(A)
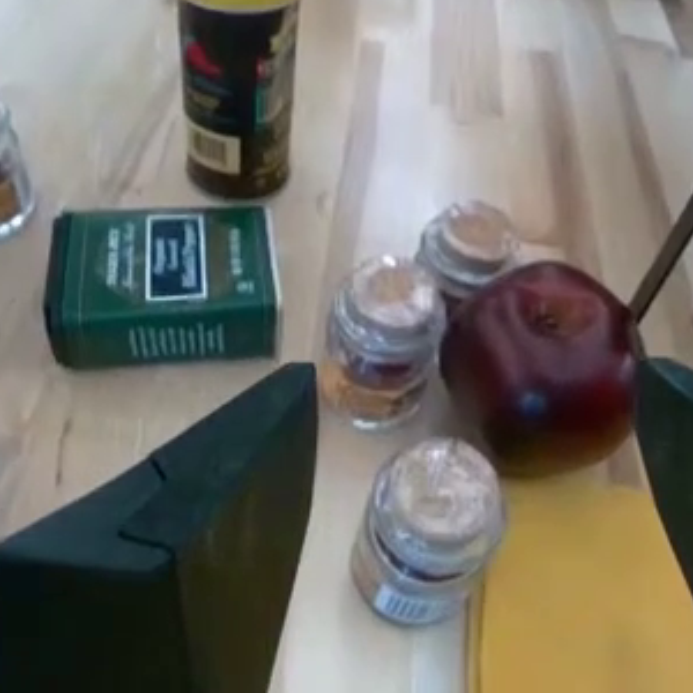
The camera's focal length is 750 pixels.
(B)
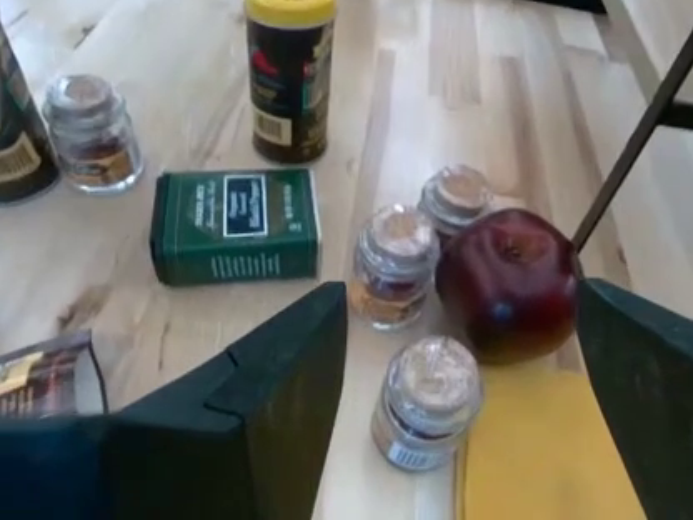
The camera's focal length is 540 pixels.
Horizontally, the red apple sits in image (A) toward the right.
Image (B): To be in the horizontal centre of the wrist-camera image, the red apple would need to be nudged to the left.
